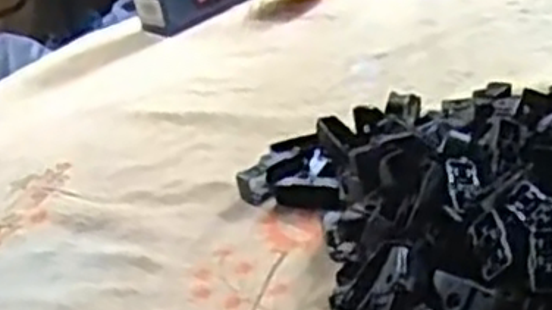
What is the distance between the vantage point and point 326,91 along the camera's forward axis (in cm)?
84.3

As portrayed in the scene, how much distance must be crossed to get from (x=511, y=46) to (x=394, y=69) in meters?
0.108

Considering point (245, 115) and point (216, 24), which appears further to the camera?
point (216, 24)

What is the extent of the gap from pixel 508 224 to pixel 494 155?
0.263ft

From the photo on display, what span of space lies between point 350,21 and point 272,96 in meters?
0.182

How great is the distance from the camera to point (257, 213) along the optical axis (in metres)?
0.664

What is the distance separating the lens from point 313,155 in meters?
0.695

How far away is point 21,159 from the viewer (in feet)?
2.672

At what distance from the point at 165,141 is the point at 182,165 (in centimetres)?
5.3

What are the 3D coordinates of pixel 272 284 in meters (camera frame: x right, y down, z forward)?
(-0.002, 0.080, 0.584)

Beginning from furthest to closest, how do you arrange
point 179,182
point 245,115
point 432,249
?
point 245,115 > point 179,182 > point 432,249

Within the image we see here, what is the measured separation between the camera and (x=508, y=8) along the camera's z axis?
934mm

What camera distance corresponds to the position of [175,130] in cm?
81.3

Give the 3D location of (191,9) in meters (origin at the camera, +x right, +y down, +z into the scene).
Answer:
(-0.093, -0.161, 1.065)

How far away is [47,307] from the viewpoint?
604 mm

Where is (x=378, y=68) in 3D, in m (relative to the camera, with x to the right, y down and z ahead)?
(0.094, -0.080, 0.868)

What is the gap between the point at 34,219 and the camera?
71.5 cm

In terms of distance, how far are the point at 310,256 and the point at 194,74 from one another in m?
0.364

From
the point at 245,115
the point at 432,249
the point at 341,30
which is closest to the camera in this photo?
the point at 432,249

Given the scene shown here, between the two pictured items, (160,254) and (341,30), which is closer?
(160,254)

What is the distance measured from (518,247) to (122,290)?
265 mm

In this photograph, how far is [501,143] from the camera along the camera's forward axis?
1.843ft

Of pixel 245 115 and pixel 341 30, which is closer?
pixel 245 115
